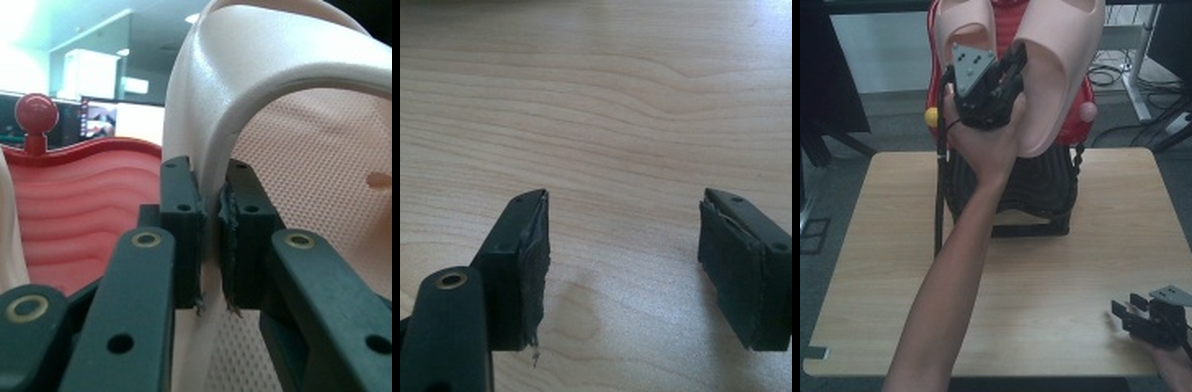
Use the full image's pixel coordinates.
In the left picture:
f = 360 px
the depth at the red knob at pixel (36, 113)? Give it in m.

0.272 metres

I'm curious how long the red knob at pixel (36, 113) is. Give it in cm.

4.8 centimetres

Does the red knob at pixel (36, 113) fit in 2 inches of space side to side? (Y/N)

Y

